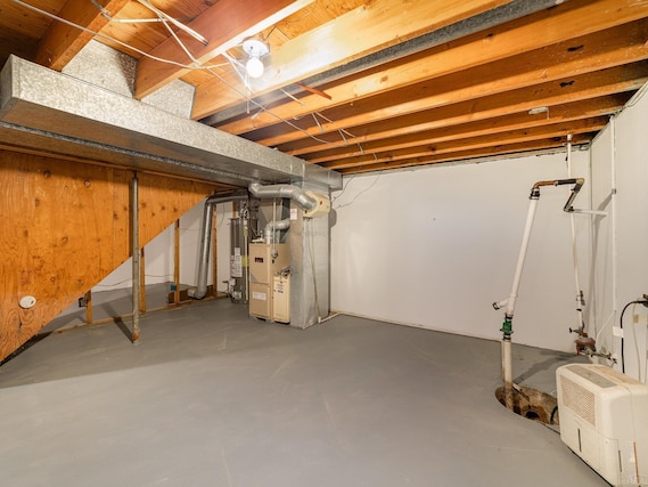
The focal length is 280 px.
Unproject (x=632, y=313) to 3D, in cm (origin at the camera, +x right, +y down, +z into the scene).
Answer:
(195, 44, 179)

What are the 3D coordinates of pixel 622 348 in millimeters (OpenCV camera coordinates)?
(2007, 707, 1906)

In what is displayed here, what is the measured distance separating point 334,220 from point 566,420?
3.24 meters

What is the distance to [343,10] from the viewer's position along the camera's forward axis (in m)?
1.34

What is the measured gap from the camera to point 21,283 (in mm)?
2417

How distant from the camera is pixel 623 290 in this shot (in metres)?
1.96

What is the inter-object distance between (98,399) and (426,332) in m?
3.23

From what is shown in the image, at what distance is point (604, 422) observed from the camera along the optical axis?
130cm

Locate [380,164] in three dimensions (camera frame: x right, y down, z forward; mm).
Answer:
(746, -1038, 3662)

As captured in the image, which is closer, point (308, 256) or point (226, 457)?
point (226, 457)

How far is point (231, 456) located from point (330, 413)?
0.64 metres

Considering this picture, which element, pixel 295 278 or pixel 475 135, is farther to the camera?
pixel 295 278

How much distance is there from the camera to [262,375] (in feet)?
7.49

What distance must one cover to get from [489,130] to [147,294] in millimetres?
5942

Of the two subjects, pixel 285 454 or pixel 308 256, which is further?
pixel 308 256

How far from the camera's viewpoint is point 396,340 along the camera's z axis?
314cm

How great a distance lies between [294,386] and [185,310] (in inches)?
115

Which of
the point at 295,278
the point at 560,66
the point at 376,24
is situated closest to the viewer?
the point at 376,24

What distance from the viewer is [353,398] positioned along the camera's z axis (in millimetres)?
1979

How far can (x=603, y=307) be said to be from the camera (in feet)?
7.81

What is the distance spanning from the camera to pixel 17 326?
93.3 inches

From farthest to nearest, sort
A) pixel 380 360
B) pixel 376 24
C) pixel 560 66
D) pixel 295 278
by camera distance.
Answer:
pixel 295 278
pixel 380 360
pixel 560 66
pixel 376 24

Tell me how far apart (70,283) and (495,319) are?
180 inches
